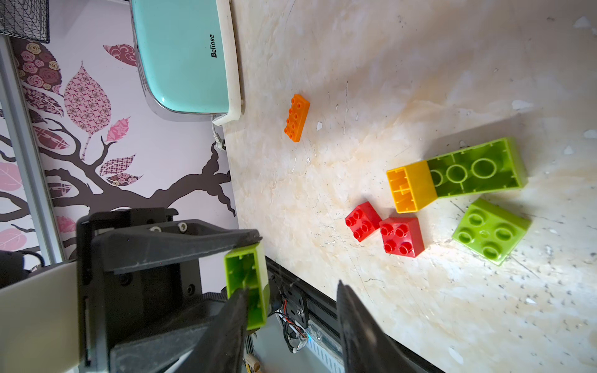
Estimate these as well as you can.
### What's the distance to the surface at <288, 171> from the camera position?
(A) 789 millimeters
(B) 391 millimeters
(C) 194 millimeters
(B) 391 millimeters

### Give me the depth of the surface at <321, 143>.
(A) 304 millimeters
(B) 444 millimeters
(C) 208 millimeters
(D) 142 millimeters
(A) 304 millimeters

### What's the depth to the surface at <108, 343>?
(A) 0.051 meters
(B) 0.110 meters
(B) 0.110 meters

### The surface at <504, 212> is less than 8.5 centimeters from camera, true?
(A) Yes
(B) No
(B) No

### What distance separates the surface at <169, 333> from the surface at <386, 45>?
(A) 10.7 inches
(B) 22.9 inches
(A) 10.7 inches

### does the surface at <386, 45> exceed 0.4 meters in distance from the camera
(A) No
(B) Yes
(A) No

